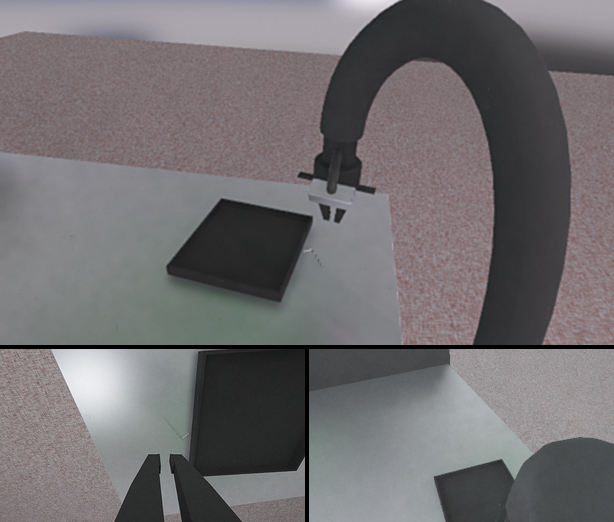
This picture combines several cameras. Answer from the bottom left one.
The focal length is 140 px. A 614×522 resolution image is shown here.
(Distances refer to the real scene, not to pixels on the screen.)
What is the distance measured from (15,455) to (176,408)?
1450 millimetres

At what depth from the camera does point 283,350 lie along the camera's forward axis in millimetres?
207

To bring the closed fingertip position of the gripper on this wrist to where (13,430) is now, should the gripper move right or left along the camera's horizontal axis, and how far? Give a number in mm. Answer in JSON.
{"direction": "left", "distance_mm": 1013}

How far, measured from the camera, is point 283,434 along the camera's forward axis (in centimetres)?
27.6

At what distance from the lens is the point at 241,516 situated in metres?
1.609

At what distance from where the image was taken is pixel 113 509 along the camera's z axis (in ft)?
4.885

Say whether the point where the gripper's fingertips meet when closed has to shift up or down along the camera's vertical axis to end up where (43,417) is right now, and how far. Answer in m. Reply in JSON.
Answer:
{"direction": "up", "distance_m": 0.145}

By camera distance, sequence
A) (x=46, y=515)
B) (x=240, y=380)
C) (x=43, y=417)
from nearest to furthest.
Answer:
1. (x=240, y=380)
2. (x=43, y=417)
3. (x=46, y=515)

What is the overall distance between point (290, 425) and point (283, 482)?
0.554 ft

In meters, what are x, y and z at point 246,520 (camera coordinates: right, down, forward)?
(1.097, 0.984, 1.647)

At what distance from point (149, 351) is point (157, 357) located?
0.015 meters

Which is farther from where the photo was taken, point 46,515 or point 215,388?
point 46,515

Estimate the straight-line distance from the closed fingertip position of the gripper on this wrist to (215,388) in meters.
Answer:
0.169

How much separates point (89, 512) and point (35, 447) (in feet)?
2.846

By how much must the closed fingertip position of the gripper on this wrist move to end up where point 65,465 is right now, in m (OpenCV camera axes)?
(-0.737, 0.229, 1.058)

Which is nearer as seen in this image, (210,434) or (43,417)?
(210,434)

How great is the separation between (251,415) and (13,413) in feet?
4.353

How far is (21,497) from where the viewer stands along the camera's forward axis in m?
1.364

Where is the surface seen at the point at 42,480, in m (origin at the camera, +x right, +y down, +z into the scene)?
(-0.985, 0.400, 1.261)

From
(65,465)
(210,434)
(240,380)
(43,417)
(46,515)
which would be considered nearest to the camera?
(240,380)

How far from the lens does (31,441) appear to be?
1063 mm

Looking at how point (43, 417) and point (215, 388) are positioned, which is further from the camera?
point (43, 417)

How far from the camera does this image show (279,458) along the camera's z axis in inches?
12.04

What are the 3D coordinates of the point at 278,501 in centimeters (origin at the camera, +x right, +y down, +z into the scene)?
(133.0, 68.9, 148.9)

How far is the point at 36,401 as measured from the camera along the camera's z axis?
0.921 meters

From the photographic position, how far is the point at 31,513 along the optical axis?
1489mm

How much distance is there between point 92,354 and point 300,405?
35.8 cm
